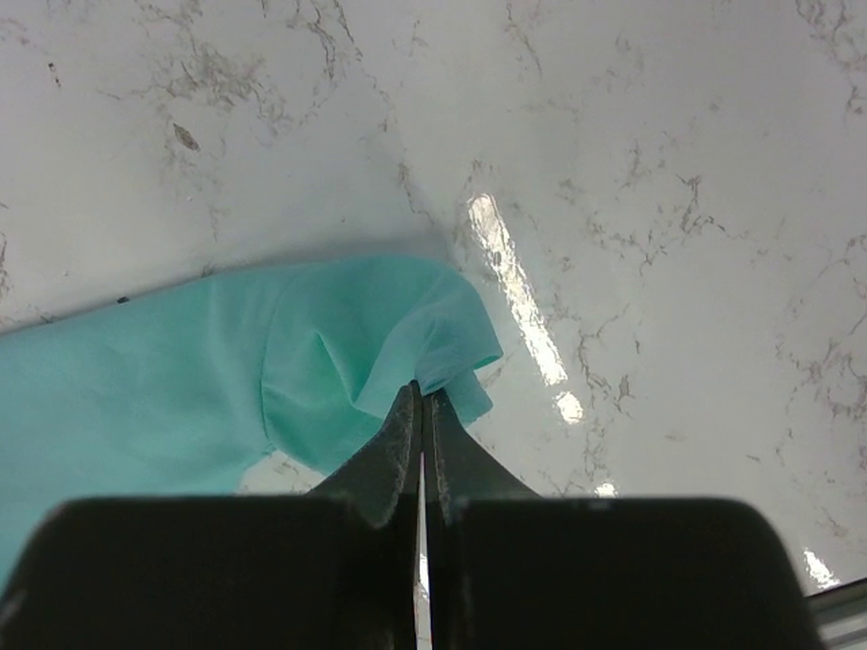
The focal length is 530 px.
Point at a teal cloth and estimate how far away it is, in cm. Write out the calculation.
Pixel: (157, 393)
Edge pixels: (187, 284), (249, 465)
Apparent size = √((249 - 187)² + (465 - 284)²) = 191 px
True size ≈ 9.3 cm
Depth = focal length · true size / apparent size = 530 · 9.3 / 191 = 25.8 cm
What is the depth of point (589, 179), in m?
0.226
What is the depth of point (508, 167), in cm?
22.4
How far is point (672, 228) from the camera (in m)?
0.233
